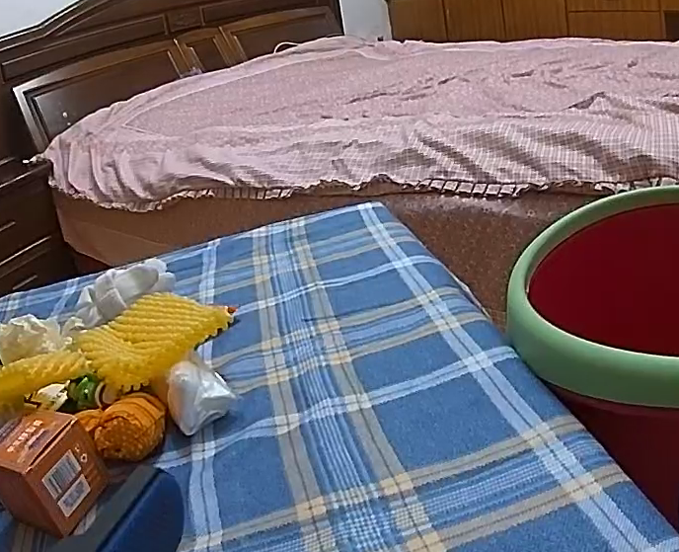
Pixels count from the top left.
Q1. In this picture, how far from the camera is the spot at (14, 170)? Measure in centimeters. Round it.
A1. 184 cm

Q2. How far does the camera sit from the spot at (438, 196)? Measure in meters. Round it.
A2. 0.93 m

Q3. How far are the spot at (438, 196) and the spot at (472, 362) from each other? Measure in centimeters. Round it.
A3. 64 cm

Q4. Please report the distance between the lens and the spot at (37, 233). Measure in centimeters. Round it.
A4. 181 cm

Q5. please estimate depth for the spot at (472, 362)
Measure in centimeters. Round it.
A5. 31 cm

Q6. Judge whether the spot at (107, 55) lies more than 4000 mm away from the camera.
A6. no

